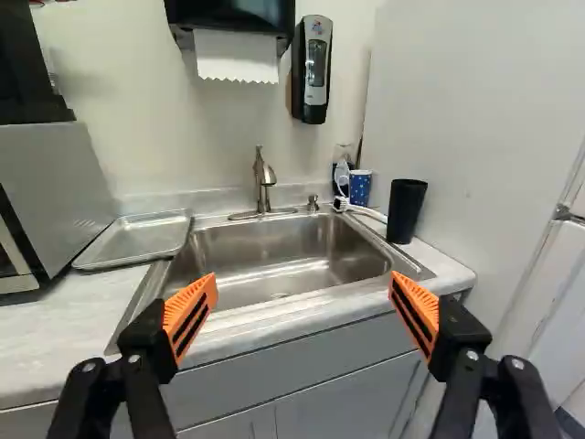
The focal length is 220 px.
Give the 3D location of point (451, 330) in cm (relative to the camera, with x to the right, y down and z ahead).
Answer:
(7.7, 5.3, 11.2)

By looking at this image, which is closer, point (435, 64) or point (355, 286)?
point (355, 286)

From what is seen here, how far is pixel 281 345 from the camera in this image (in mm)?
397

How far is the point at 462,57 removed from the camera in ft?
1.530

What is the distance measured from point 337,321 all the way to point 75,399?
0.384 m

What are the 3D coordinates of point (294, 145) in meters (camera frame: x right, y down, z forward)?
(-0.024, -0.328, 0.871)

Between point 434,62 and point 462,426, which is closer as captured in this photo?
point 462,426

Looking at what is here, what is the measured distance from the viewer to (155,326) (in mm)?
113

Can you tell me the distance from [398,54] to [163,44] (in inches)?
27.37

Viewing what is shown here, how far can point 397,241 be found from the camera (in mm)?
622

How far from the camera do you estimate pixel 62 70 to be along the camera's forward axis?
1.908 feet

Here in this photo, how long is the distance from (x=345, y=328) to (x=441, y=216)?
384mm

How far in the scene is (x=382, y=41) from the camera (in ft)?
2.298

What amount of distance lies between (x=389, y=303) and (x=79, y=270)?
2.358 feet

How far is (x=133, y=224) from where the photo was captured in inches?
29.76

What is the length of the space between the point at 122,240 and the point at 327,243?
2.250ft

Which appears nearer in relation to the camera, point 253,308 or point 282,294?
point 253,308

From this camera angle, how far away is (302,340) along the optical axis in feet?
1.338

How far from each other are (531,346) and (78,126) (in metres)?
1.154

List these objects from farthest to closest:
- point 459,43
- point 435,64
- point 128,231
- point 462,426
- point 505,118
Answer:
point 128,231 > point 435,64 > point 459,43 > point 505,118 > point 462,426

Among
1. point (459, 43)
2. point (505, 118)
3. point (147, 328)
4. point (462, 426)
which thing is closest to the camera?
point (462, 426)

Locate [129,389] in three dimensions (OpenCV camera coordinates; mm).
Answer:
(-73, 69, 91)

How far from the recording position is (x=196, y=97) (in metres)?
0.708
